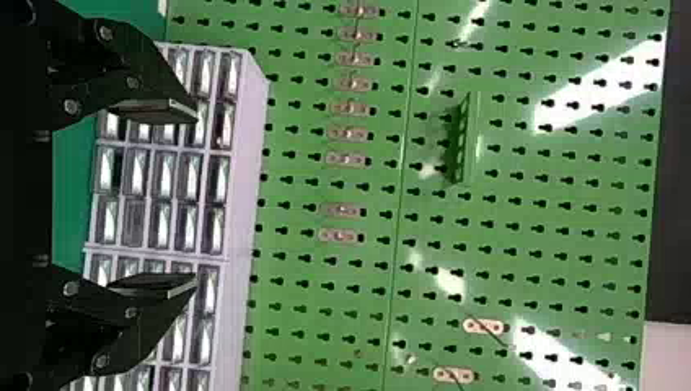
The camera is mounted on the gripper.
In camera coordinates, pixel (334, 193) has a depth of 808 mm.
Of pixel (525, 121) and pixel (225, 307), nearest the camera position is pixel (225, 307).
Pixel (209, 248) sits 608 mm from the camera.
From the viewpoint of this photo, pixel (628, 209) is 816 mm away.
The real-world distance between pixel (334, 193) and pixel (628, 209) is approximately 688 mm.
Pixel (357, 323) appears at a camera distance of 796 mm.
The straight-line distance between pixel (286, 287) and pixel (525, 121) is 676 mm.
In this image, the depth of pixel (286, 287) is roughly 811 mm.
